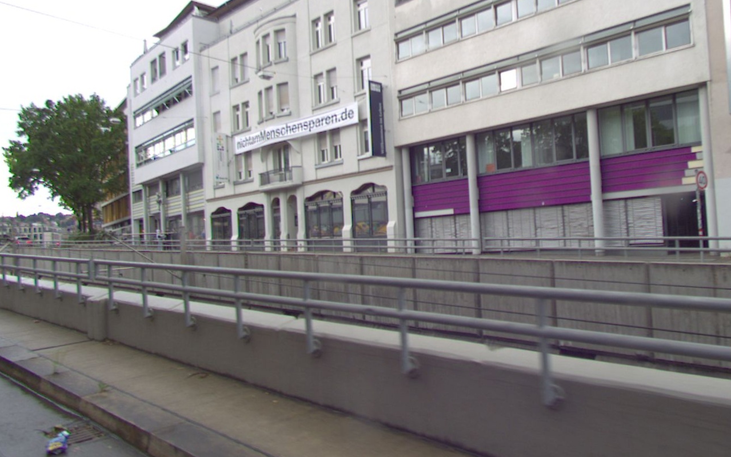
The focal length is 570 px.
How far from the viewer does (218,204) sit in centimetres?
4443

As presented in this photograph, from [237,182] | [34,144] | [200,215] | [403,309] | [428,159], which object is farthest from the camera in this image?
[34,144]

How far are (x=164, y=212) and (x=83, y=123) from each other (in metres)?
24.0

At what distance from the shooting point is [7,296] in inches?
431

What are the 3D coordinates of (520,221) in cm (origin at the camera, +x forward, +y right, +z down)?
(2620, 733, -31)

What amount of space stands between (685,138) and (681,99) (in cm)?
149

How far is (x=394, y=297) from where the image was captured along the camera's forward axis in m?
15.0

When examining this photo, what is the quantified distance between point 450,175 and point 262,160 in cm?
1337

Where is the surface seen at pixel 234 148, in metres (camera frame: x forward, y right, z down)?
(42.76, -9.45, -5.66)

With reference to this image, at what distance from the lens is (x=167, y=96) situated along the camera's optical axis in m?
51.1

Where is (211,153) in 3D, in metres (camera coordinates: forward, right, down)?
(45.09, -11.66, -5.57)

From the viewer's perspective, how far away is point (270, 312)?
19.5 m

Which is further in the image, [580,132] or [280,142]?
[280,142]

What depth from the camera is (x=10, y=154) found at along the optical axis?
7540cm

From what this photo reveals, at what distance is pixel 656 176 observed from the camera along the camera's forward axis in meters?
21.4

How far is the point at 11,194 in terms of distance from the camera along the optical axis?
8290cm

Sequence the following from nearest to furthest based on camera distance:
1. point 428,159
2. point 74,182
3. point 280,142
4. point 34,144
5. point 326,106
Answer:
1. point 428,159
2. point 326,106
3. point 280,142
4. point 34,144
5. point 74,182

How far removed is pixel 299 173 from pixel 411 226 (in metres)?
9.55

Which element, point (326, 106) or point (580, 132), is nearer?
point (580, 132)

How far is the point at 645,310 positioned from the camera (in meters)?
10.1

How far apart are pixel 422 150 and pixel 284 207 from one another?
11.0m

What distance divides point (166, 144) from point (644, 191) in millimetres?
40948

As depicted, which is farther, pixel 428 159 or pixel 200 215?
pixel 200 215
